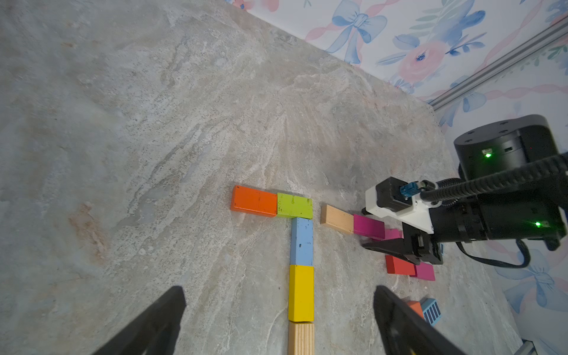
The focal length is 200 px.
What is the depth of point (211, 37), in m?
0.332
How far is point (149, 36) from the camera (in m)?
0.280
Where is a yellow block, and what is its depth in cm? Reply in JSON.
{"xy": [300, 297], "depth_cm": 24.9}
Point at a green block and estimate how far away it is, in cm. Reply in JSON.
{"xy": [294, 206], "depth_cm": 28.6}
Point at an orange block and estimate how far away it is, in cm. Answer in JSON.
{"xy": [253, 201], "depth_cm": 25.9}
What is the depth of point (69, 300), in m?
0.169
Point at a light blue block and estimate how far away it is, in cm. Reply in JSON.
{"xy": [302, 226], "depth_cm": 28.3}
